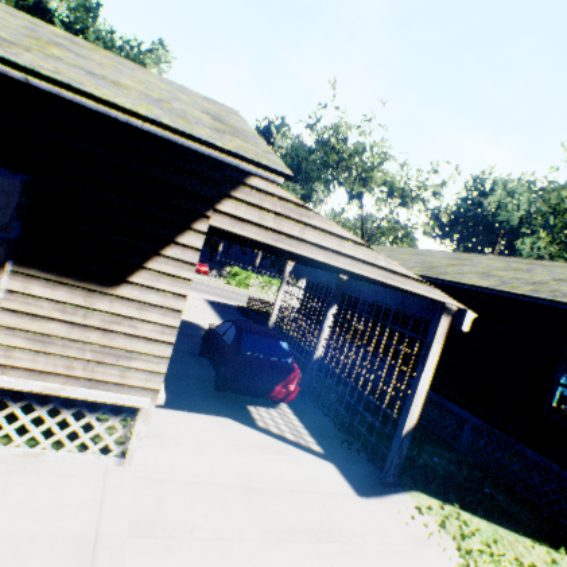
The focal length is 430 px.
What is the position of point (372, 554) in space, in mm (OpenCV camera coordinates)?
(1248, 3780, 5694)

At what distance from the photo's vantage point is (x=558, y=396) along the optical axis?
19.1 m

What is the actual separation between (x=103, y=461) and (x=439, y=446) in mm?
8677

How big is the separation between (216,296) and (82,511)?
25458 millimetres

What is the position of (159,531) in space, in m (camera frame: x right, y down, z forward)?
(-1.46, 2.97, 5.13)

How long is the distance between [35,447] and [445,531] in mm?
6416

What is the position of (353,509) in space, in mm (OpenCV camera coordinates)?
(1159, 3710, 6756)

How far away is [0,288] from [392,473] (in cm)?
698

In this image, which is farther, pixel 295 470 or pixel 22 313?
pixel 295 470

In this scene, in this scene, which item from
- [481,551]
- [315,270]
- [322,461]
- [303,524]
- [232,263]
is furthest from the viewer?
[232,263]

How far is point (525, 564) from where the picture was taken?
642cm

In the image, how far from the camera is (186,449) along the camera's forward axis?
735 centimetres

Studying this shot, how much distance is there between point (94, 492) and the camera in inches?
219

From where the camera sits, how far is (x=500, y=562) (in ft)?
20.7

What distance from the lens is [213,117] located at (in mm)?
7258

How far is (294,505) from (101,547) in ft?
9.26

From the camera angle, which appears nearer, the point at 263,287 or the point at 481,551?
the point at 481,551

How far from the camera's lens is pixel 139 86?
6.74 metres

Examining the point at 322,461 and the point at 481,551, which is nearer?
the point at 481,551

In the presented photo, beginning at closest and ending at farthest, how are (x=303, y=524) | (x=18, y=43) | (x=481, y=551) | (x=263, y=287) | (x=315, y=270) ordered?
(x=18, y=43) → (x=303, y=524) → (x=481, y=551) → (x=315, y=270) → (x=263, y=287)

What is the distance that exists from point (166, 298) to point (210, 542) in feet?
10.5

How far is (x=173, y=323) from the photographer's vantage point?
6250 millimetres

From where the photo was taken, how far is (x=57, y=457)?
6086mm
